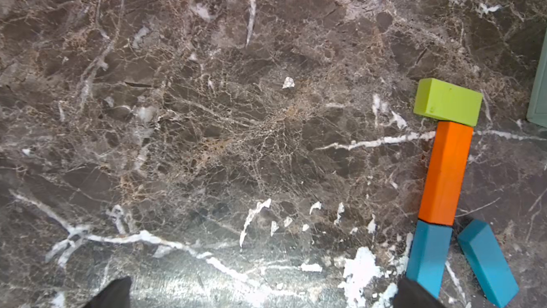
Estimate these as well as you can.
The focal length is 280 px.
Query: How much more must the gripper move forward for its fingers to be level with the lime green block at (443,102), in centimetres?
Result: 17.4
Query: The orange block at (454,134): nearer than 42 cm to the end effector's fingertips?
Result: yes
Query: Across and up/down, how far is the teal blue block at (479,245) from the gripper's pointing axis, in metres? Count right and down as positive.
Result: (+0.213, +0.122)
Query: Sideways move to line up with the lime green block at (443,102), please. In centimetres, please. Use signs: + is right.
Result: +16.2
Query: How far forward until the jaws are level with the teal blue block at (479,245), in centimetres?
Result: 13.7
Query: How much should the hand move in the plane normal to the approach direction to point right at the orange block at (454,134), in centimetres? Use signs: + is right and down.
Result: (+17.7, +2.4)
